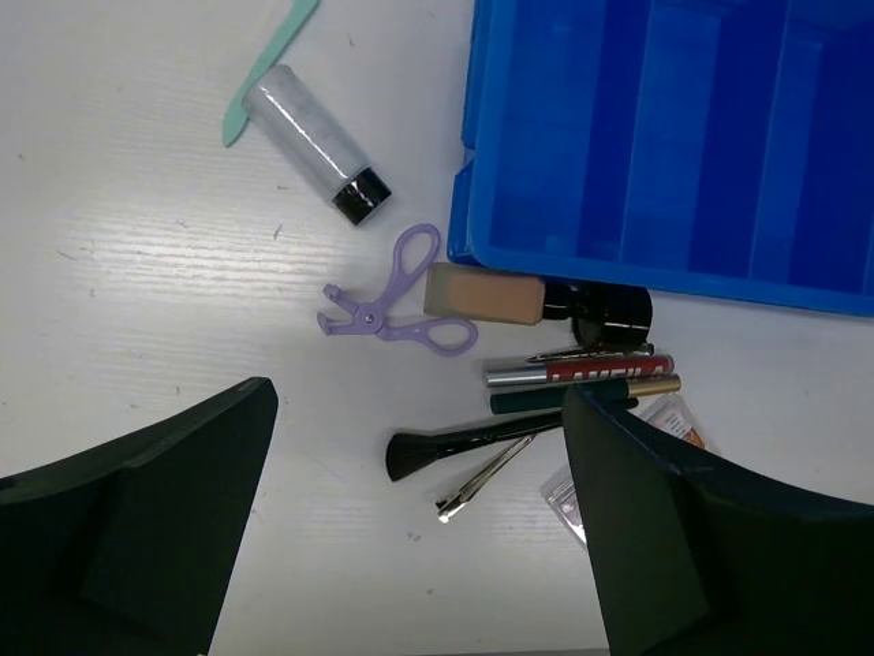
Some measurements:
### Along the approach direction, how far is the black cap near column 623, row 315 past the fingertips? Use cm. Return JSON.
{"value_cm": 13.1}

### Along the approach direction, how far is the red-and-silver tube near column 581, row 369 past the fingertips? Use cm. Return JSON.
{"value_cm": 12.1}

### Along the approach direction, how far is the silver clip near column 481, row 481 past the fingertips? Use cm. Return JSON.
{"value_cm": 6.7}

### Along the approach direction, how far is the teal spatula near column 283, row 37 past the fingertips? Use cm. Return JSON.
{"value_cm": 24.3}

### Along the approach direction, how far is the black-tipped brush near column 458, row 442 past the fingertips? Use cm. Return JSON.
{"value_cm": 8.2}

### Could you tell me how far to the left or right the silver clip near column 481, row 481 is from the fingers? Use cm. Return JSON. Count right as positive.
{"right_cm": 3.5}

